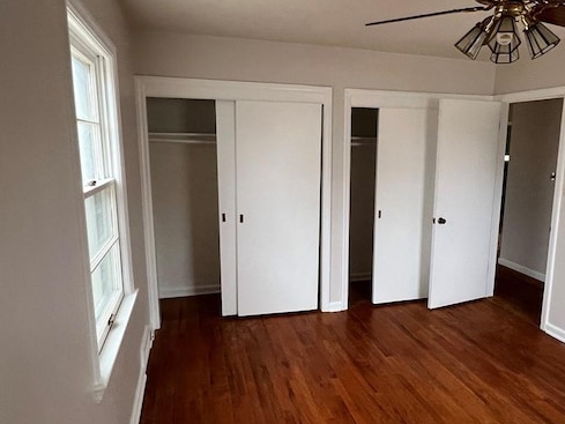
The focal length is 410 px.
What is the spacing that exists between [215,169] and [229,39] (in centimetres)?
131

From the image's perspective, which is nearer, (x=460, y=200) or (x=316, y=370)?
(x=316, y=370)

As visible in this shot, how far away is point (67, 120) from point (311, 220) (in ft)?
8.36

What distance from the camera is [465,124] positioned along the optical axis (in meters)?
3.60

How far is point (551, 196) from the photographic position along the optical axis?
175 inches

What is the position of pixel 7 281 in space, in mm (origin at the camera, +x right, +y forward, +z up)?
(-566, 900, -144)

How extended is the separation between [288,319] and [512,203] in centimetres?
333

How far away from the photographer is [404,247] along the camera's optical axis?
3917 mm

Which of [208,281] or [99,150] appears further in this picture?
[208,281]

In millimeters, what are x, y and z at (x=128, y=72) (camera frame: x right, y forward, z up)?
(-1030, 2897, 946)

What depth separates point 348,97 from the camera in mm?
3549

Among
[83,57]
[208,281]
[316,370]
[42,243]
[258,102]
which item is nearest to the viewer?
[42,243]

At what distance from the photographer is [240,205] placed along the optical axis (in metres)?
3.55

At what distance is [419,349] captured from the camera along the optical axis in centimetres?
310

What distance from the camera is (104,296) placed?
225cm

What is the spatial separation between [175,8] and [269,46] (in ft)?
3.00

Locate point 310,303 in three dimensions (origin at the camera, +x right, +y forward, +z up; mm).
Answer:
(268, 3835, -857)

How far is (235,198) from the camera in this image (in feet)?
11.7

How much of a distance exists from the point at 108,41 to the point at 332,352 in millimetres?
2464

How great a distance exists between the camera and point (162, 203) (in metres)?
4.12

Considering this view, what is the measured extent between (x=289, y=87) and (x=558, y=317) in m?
2.94

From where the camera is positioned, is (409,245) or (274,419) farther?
(409,245)

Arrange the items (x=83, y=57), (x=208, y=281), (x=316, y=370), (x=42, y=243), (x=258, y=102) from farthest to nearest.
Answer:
(x=208, y=281) > (x=258, y=102) > (x=316, y=370) > (x=83, y=57) > (x=42, y=243)
